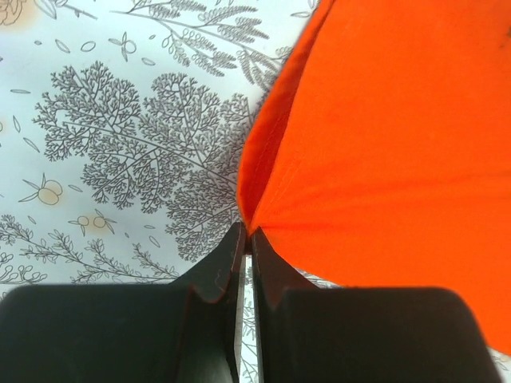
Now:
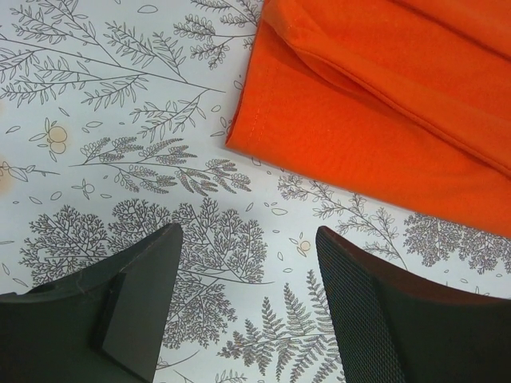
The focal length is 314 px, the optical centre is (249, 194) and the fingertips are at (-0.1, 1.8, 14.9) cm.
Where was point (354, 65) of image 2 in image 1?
out of view
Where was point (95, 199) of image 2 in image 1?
[134, 63]
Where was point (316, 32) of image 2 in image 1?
out of view
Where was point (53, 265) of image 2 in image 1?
[72, 133]
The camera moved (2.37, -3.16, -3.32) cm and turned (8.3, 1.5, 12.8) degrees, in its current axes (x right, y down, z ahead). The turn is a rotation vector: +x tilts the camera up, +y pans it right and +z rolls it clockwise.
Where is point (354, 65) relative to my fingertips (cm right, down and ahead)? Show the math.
Match in image 1: out of view, so can't triangulate
Depth ≈ 19.0 cm
Right of the camera ≈ 6.5 cm
Down from the camera ≈ -7.9 cm
From the fingertips = (right, down, depth) - fingertips = (6.5, -7.9, 19.0) - (-0.1, 1.8, 14.9) = (6.6, -9.7, 4.1) cm
Between the fingers? no
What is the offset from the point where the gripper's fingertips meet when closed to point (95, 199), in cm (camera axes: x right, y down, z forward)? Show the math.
Match in image 1: (134, 63)
Lens distortion: small
Without the rotation = (134, 63) rotated by (-8.3, -1.5, -12.8) degrees = (109, 140)
Shift in y = 140 - 199 = -59 px
Pixels from centre = 140 - 194 = -54 px
Depth = (focal length * move down - pixels from centre * move ahead) / shift = (314 * (-3.16) - (-54) * (-3.32)) / (-59) = (-992.24 - 179.28) / (-59) = -1171.52 / (-59) = 19.9 cm
Right of the camera = (x - centre x) * depth / focal length = (95 - 249) * 19.9 / 314 = -9.8 cm
Down from the camera = (y - centre y) * depth / focal length = (199 - 194) * 19.9 / 314 = 0.3 cm
From the fingertips = (right, down, depth) - fingertips = (-9.8, 0.3, 19.9) - (-0.1, 1.8, 14.9) = (-9.7, -1.5, 5.0) cm
Between the fingers? no
